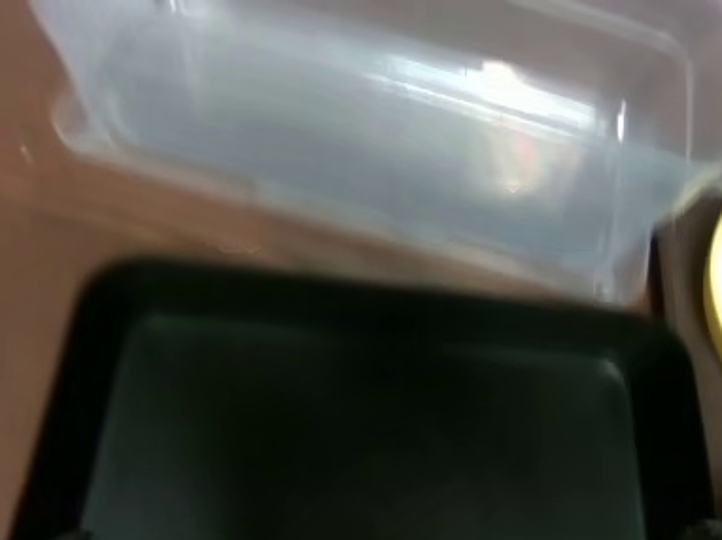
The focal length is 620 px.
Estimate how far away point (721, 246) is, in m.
0.34
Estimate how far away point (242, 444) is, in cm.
27.3
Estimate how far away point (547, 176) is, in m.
0.29
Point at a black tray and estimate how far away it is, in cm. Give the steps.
Location: (378, 474)
Endpoints: (33, 470), (705, 470)
Size in pixels = 705 - 33 = 672 px
Physical size ≈ 27.2 cm
Depth = focal length * physical size / size in pixels = 620 * 27.2 / 672 = 25.1 cm
